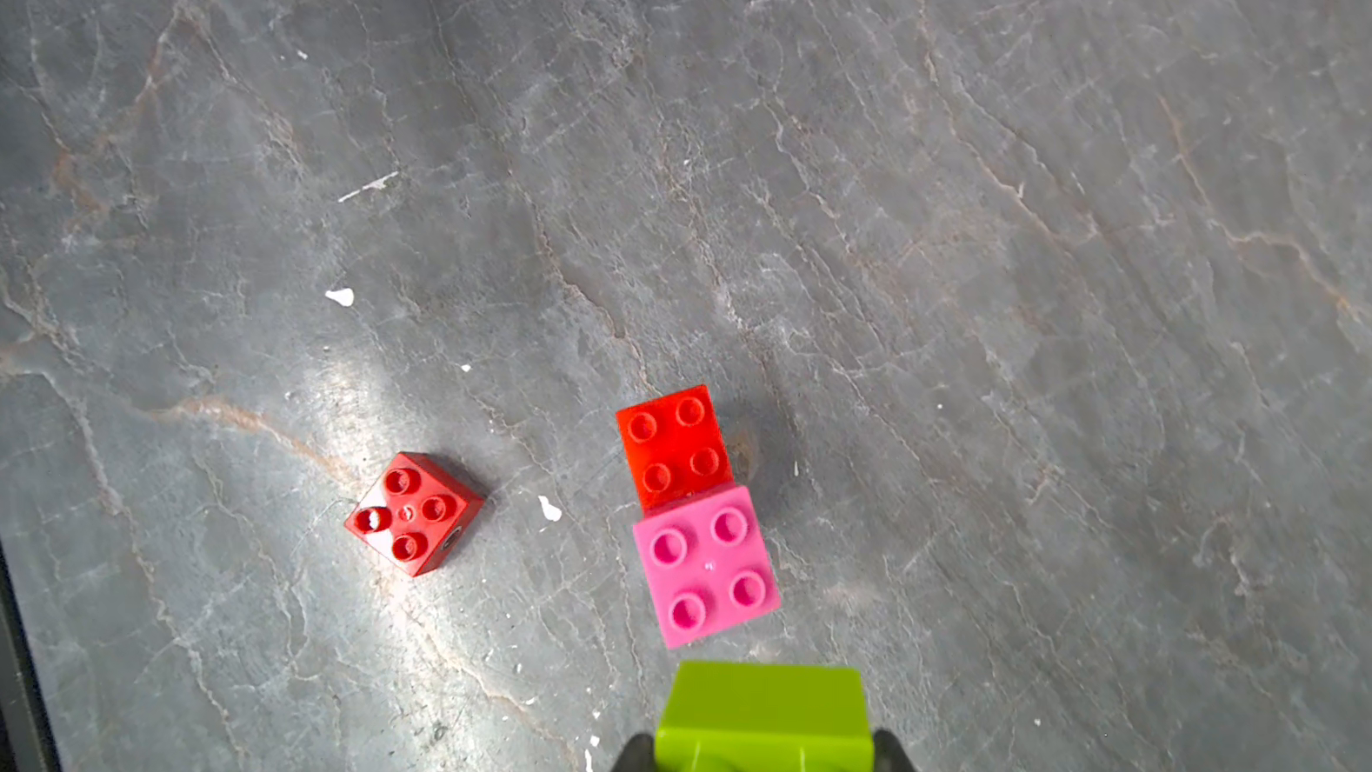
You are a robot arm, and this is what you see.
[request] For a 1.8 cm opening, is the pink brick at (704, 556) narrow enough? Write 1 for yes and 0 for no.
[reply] 0
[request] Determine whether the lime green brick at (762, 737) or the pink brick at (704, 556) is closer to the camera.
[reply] The lime green brick
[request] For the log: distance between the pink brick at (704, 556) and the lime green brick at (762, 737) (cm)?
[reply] 7.2 cm
